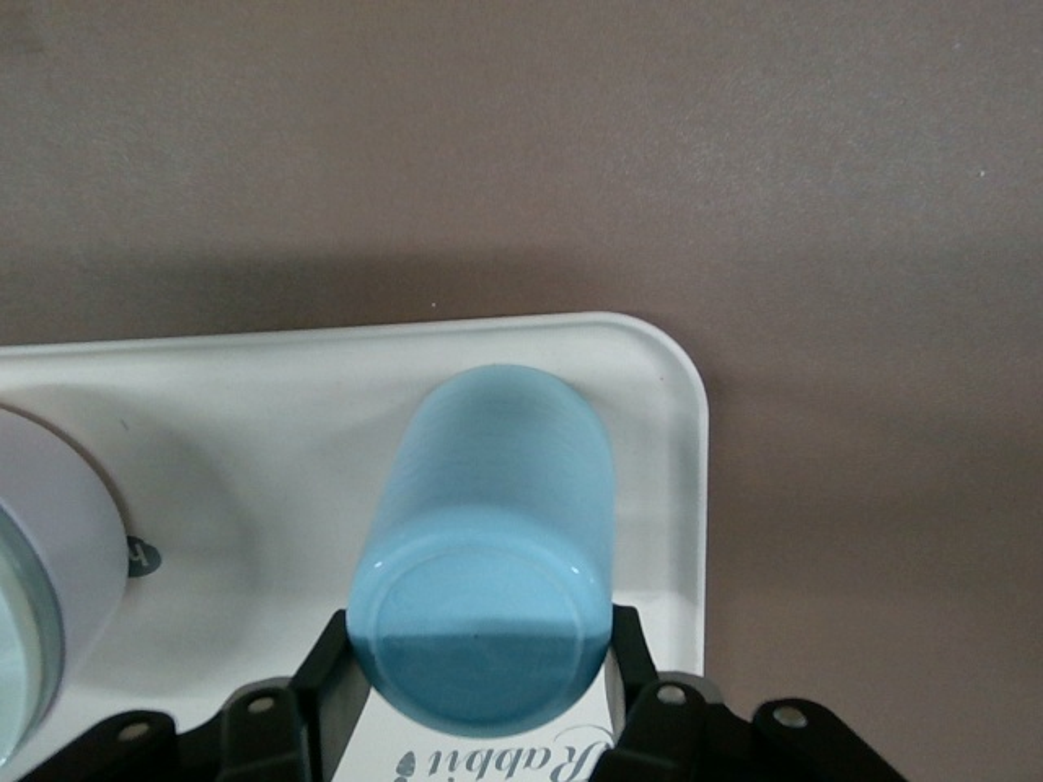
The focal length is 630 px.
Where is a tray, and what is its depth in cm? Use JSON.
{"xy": [245, 447], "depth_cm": 21.0}
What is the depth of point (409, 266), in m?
0.19
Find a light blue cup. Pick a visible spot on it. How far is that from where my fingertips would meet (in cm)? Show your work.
Where the fingertips would meet: pixel (486, 636), depth ≈ 16.4 cm
Light blue cup: pixel (479, 603), depth ≈ 13.0 cm
Forward = object depth − fingertip depth = 13.0 − 16.4 = -3.4 cm
Right of the fingertips ≈ 0.1 cm
Down from the fingertips ≈ -2.0 cm
Straight-line distance = √(forward² + right² + down²) = √((-3.4)² + 0.1² + (-2.0)²) = 3.9 cm
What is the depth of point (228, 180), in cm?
18.9
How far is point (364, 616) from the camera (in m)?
0.13
